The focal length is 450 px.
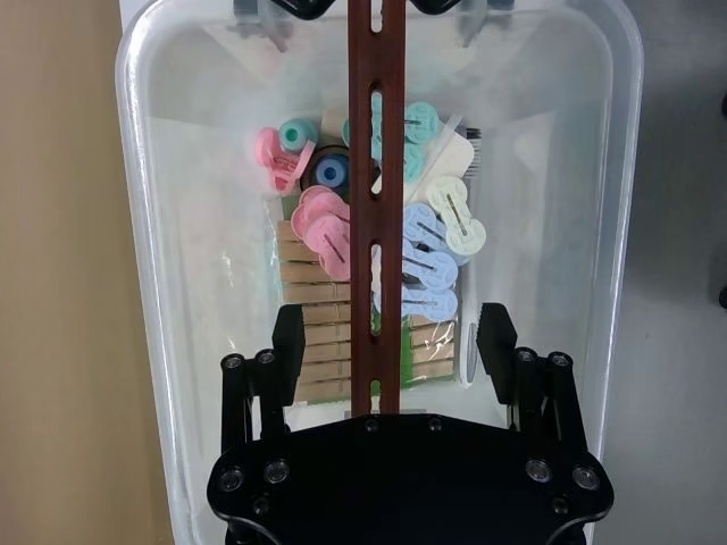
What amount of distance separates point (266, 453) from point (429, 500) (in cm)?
4.2

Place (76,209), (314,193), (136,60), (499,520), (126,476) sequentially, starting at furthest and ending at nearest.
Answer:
(126,476)
(76,209)
(314,193)
(136,60)
(499,520)

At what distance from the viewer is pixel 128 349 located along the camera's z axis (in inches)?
15.72

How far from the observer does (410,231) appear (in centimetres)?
31.7

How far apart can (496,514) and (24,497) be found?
1.708 ft

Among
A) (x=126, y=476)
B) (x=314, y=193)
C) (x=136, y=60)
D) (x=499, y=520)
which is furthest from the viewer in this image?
(x=126, y=476)

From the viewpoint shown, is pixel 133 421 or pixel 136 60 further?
pixel 133 421

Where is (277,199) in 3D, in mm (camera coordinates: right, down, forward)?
(-59, -53, 316)

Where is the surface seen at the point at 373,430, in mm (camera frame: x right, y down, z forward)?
(3, 42, 120)

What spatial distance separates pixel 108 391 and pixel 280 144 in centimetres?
28.6

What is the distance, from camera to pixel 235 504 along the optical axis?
0.10 metres

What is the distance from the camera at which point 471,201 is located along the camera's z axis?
1.112 feet

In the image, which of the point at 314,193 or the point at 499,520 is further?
the point at 314,193

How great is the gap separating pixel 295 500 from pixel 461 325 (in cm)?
27.0

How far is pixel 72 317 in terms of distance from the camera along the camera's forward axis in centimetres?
39.2

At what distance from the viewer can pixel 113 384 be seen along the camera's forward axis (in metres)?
0.41

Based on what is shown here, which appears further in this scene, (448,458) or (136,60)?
(136,60)

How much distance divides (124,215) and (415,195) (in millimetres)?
241

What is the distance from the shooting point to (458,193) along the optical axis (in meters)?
0.31

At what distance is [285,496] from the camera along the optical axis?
0.341ft

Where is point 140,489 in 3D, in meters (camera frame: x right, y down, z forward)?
(-0.215, 0.211, 0.430)

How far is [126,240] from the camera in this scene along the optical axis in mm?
374

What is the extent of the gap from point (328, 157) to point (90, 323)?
0.27 metres
